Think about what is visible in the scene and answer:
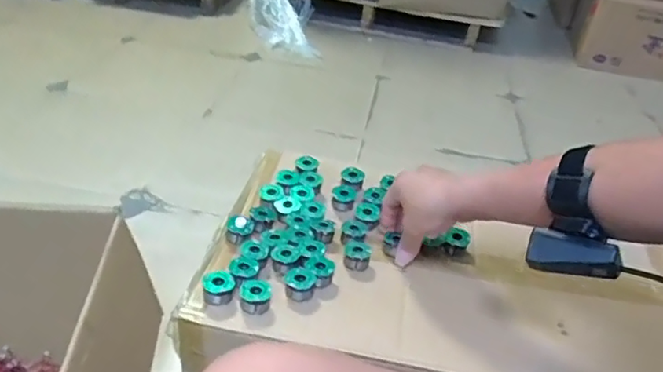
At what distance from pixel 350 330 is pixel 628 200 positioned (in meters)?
0.27

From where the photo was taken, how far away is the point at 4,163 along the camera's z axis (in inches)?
58.43

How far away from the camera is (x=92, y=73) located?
2.02m

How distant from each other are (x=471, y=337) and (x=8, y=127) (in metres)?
1.57

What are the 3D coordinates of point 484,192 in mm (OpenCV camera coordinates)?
(147, 6, 552)

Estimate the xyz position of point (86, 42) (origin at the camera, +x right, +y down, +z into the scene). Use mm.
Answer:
(-944, -553, 2211)

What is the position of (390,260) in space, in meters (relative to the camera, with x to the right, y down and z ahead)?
(0.069, 0.088, 0.680)

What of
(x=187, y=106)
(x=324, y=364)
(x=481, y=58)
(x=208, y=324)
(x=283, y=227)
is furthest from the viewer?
(x=481, y=58)

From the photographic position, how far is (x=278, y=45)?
226.9 cm

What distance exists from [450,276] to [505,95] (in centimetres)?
164.7

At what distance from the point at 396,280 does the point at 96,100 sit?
1577 millimetres

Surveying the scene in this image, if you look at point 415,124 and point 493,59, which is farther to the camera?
point 493,59

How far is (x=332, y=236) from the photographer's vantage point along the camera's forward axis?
686 millimetres

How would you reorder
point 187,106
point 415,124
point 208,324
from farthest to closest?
point 415,124
point 187,106
point 208,324

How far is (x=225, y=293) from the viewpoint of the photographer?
1.864ft

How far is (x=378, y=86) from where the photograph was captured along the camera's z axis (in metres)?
2.11

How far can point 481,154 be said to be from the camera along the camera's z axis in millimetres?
1796

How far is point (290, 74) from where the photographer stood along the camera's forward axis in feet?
6.67

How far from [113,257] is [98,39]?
172.4 cm

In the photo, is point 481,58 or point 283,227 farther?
point 481,58

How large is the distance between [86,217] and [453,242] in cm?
50.5

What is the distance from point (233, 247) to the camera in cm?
64.5
